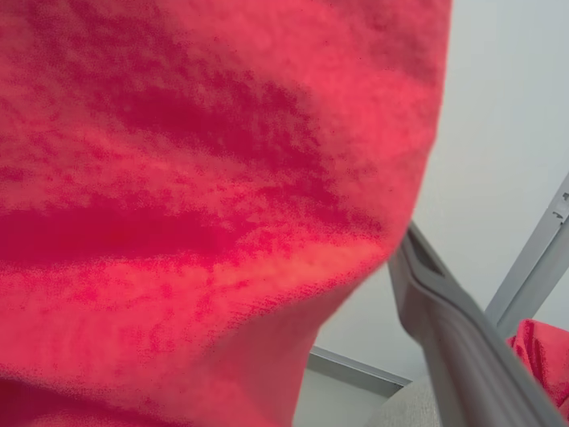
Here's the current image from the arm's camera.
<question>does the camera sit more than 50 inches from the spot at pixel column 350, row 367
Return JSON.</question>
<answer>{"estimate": false}</answer>
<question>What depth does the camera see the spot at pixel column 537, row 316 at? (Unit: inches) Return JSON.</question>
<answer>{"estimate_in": 25.5}</answer>
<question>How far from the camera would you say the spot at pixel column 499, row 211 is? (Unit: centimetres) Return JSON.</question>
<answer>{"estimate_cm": 59.6}</answer>
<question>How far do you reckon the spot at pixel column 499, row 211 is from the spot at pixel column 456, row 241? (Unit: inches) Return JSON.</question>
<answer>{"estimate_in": 3.1}</answer>
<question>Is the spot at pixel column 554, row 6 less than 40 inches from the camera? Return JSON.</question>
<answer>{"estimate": true}</answer>
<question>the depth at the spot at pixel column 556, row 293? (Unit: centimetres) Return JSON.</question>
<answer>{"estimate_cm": 62.7}</answer>
